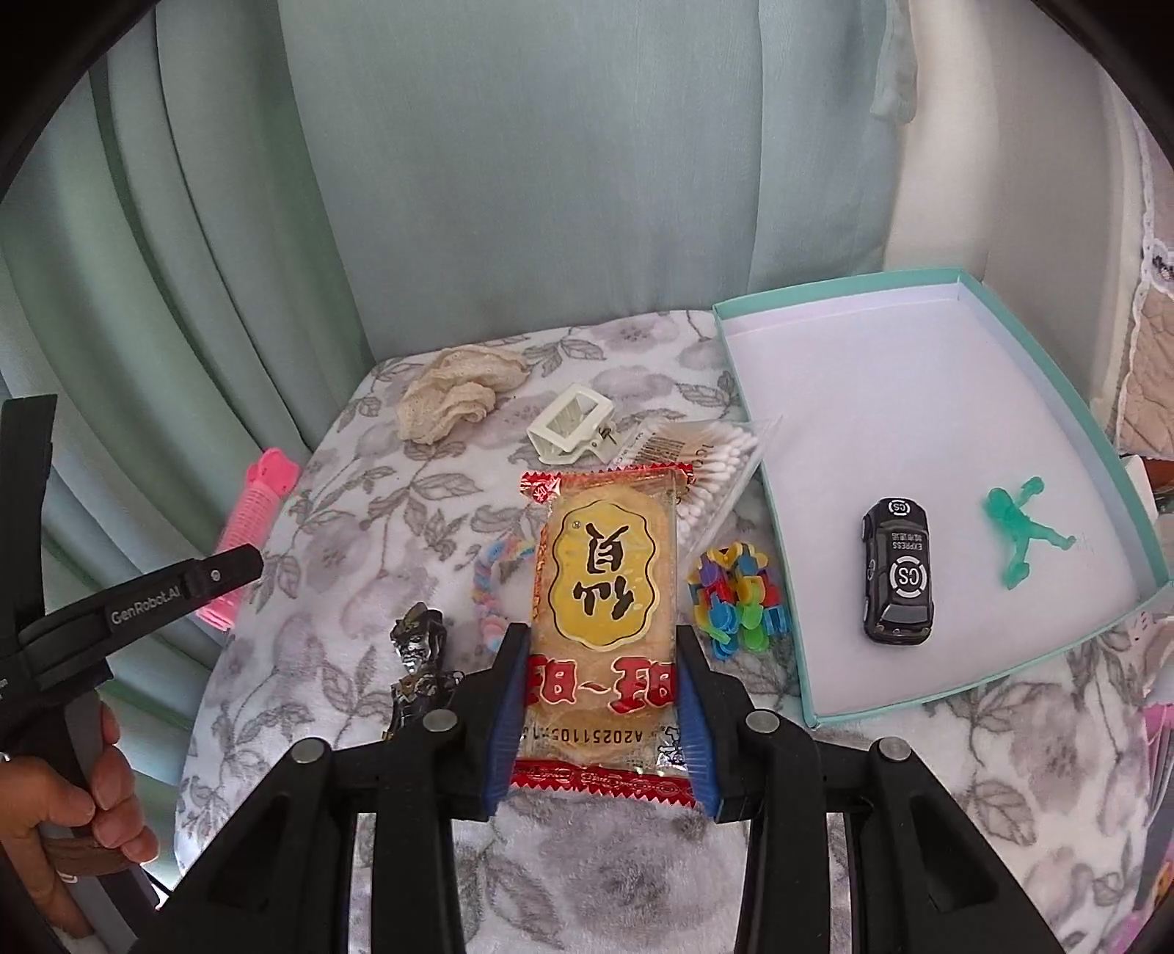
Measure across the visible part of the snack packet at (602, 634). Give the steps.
Actual size ~ 3.6 cm
Endpoints: (531, 635), (674, 634)
Apparent size = sqrt((674 - 531)**2 + (635 - 634)**2) = 143 px
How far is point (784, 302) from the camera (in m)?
0.297
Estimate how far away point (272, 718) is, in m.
0.213
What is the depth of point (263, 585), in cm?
29.0
